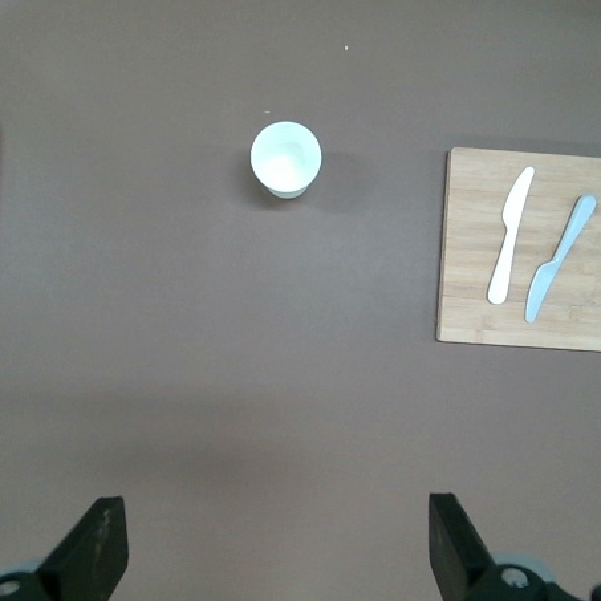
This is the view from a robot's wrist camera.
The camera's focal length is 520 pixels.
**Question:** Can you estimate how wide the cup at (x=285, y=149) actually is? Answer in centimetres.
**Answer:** About 7.7 centimetres

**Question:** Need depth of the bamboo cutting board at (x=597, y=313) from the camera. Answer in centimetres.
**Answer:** About 63.2 centimetres

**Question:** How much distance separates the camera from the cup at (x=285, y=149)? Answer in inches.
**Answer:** About 22.5 inches

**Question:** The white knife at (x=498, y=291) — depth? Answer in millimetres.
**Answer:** About 627 millimetres

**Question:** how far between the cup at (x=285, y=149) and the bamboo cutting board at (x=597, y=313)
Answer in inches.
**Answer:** About 16.9 inches

